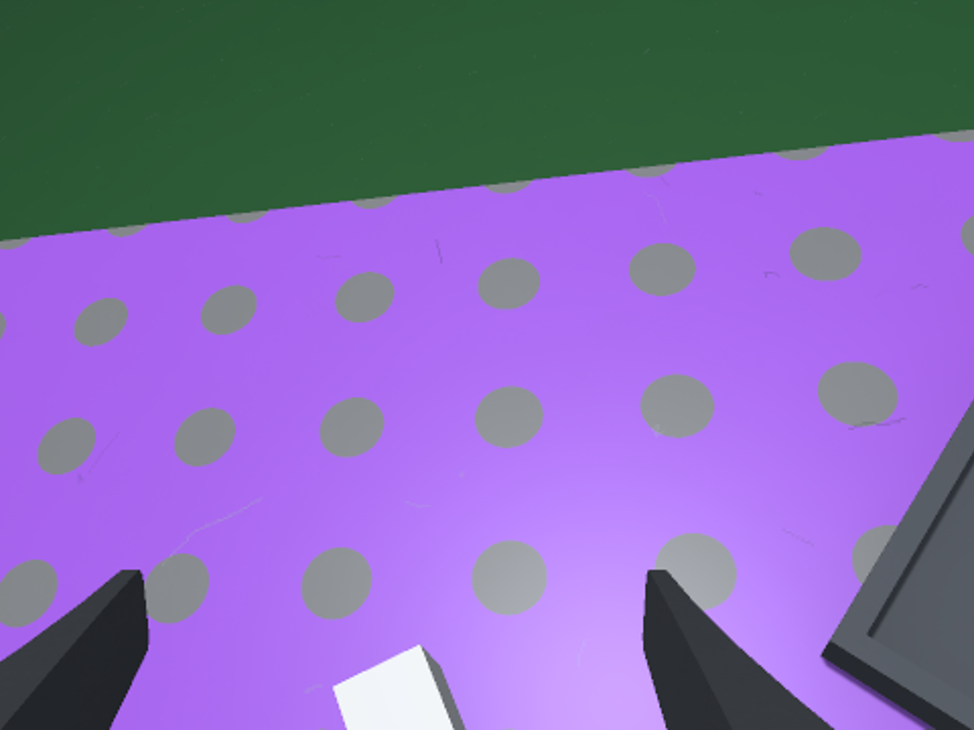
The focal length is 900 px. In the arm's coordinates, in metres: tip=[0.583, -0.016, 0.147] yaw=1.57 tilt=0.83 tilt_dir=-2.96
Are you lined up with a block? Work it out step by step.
Block: pixel (400, 696)
Going straight down, the gripper lands at: (481, 701)
Gap right in the image ~ -0.015 m
Gap up in the image ~ -0.003 m
Image right, in the arm's axes = (cos(yaw), sin(yaw)) = (cos(1.57), sin(1.57)) = (0.001, 1.000)
Image up, in the arm's axes = (-sin(yaw), cos(yaw)) = (-1.000, 0.001)
Move = gap right * image right + gap up * image up = -0.015 * (0.001, 1.000) + (-0.003) * (-1.000, 0.001) = (0.003, -0.015) m
Target = tip + move = (0.583, -0.016) + (0.003, -0.015) = (0.586, -0.031) m
Length of the move = sqrt(0.003**2 + (-0.015)**2) = 0.015 m
Lined up (within 0.02 m)? 0.015 < 0.02, so yes
